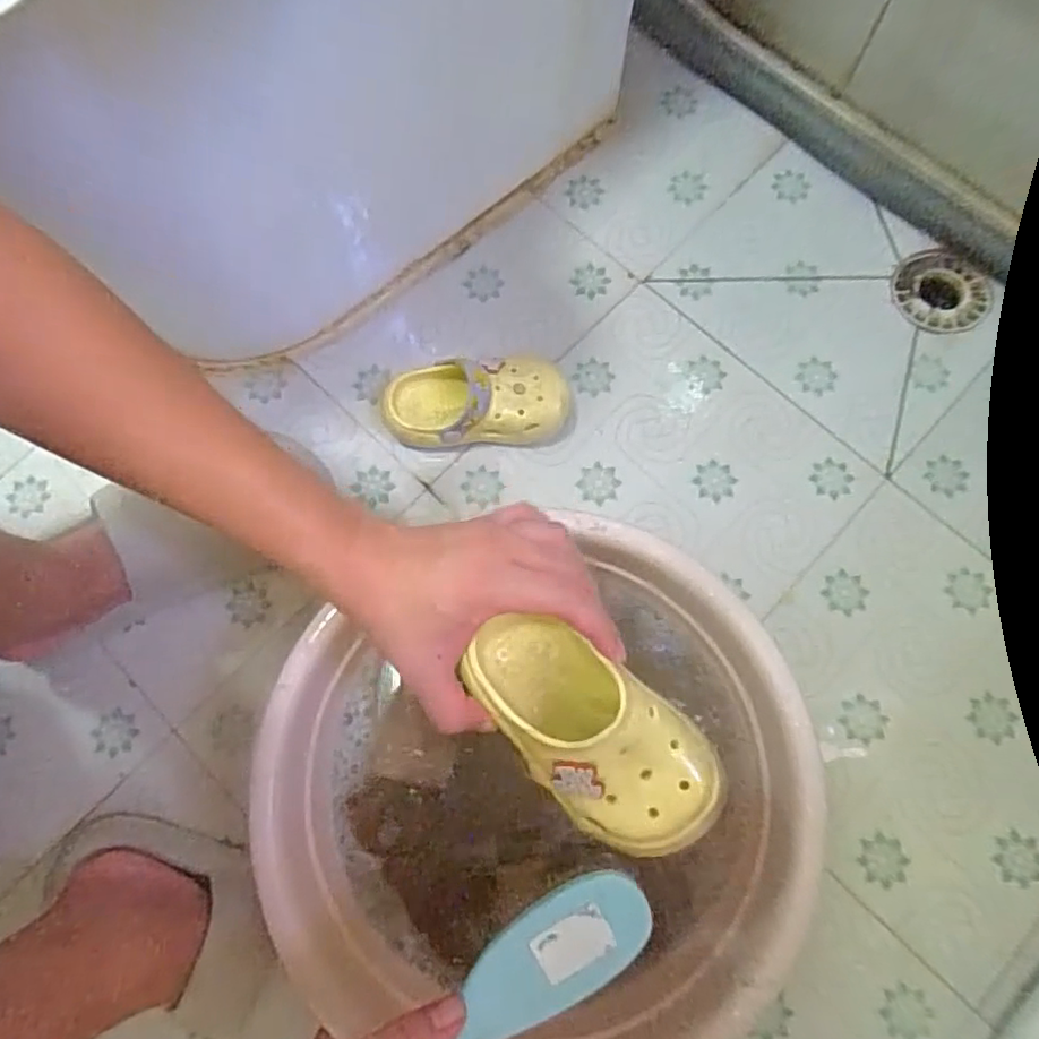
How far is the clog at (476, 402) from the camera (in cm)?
60.9
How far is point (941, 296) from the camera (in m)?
0.657
